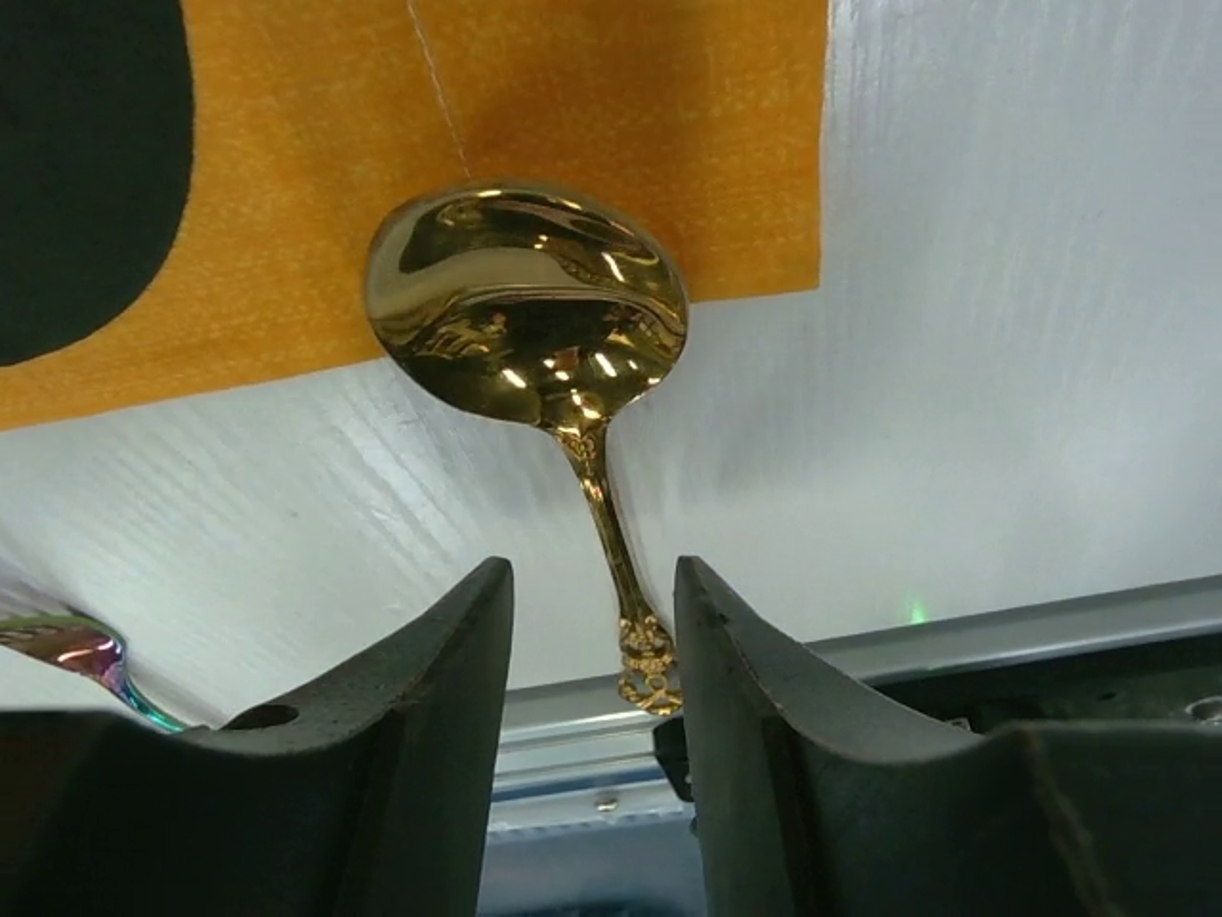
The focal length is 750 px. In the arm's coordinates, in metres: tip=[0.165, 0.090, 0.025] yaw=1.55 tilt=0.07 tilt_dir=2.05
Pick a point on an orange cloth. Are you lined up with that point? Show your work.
Orange cloth: pixel (673, 109)
Where the gripper would land: (589, 525)
Gap right in the picture ≈ 0.011 m
Gap up in the picture ≈ 0.085 m
Picture right, in the arm's axes = (cos(yaw), sin(yaw)) = (cos(1.55), sin(1.55)) = (0.021, 1.000)
Picture up, in the arm's axes = (-sin(yaw), cos(yaw)) = (-1.000, 0.021)
Move = gap right × picture right + gap up × picture up = 0.011 × (0.021, 1.000) + 0.085 × (-1.000, 0.021) = (-0.085, 0.013) m
New position = tip + move = (0.165, 0.090) + (-0.085, 0.013) = (0.080, 0.103) m
Distance to move = √((-0.085)² + 0.013²) = 0.086 m
Lined up (within 0.02 m)? 0.086 ≥ 0.02, so no
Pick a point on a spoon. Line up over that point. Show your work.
Spoon: pixel (524, 300)
Where the gripper would land: (589, 525)
Gap right in the picture ≈ -0.009 m
Gap up in the picture ≈ 0.064 m
Picture right, in the arm's axes = (cos(yaw), sin(yaw)) = (cos(1.55), sin(1.55)) = (0.021, 1.000)
Picture up, in the arm's axes = (-sin(yaw), cos(yaw)) = (-1.000, 0.021)
Move = gap right × picture right + gap up × picture up = -0.009 × (0.021, 1.000) + 0.064 × (-1.000, 0.021) = (-0.064, -0.008) m
New position = tip + move = (0.165, 0.090) + (-0.064, -0.008) = (0.101, 0.082) m
Distance to move = √((-0.064)² + (-0.008)²) = 0.064 m
Lined up before the move (within 0.02 m)? 0.064 ≥ 0.02, so no
